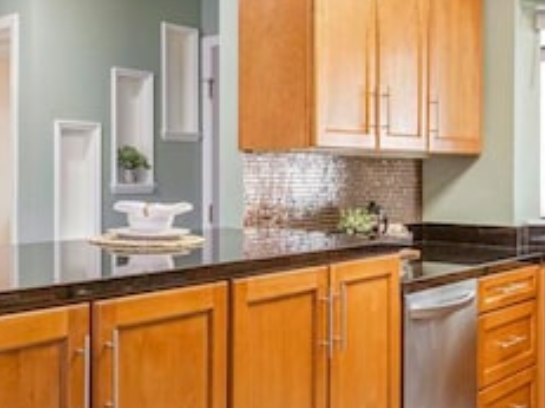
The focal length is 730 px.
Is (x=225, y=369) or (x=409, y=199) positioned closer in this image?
(x=225, y=369)

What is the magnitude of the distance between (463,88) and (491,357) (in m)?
1.41

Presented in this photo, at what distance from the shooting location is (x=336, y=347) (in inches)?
90.8

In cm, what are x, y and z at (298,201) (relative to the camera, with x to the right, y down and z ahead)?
(10, -1, 357)

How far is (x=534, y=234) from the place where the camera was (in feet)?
14.2

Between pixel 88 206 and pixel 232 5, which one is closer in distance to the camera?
pixel 232 5

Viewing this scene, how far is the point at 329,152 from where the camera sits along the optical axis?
11.1 ft

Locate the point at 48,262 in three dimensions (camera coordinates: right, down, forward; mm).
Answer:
(-559, 148, 1741)

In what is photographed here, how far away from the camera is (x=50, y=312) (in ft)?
4.61

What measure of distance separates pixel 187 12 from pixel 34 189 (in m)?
1.69

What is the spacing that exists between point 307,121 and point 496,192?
166 centimetres

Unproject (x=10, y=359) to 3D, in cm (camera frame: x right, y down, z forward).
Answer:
(-50, 30, 134)

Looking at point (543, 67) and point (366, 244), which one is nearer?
point (366, 244)

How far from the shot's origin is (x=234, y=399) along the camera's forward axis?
6.26 ft

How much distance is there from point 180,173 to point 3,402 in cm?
349

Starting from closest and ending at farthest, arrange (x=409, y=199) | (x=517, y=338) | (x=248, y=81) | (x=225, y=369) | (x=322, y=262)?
(x=225, y=369)
(x=322, y=262)
(x=248, y=81)
(x=517, y=338)
(x=409, y=199)

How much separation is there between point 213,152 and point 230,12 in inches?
76.0

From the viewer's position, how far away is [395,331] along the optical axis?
2.65 m

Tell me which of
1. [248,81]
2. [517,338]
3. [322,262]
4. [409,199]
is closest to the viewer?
[322,262]

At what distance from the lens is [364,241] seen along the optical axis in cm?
251

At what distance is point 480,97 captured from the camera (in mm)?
4227

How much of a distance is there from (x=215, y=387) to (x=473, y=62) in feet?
9.36

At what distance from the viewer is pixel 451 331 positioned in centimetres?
305
